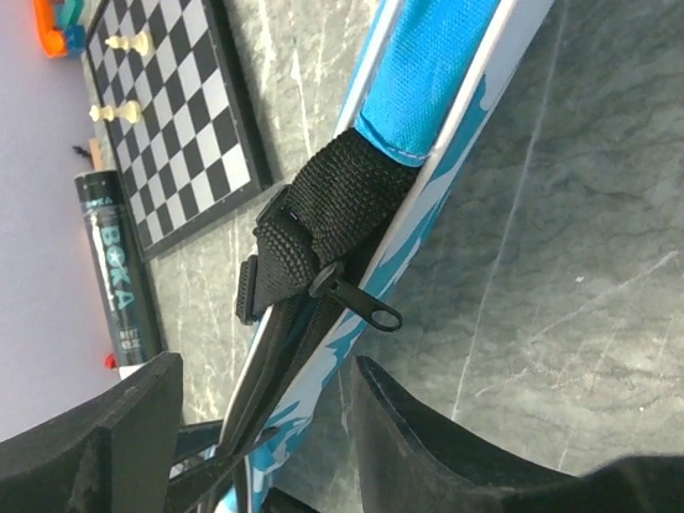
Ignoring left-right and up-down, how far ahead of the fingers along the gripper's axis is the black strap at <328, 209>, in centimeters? 8.3 cm
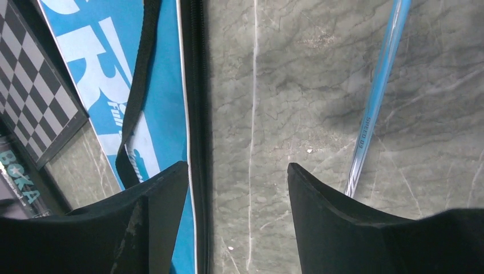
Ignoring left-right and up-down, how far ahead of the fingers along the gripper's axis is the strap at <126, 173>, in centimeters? 8.1 cm
